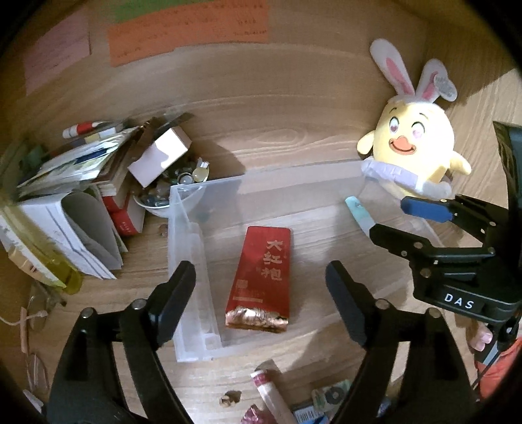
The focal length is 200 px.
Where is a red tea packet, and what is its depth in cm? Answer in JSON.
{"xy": [258, 304], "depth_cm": 15.9}
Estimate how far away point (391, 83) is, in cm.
24.0
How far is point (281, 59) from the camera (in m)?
0.213
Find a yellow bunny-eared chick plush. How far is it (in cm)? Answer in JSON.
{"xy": [412, 140], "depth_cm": 21.8}
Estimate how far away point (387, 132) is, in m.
0.258
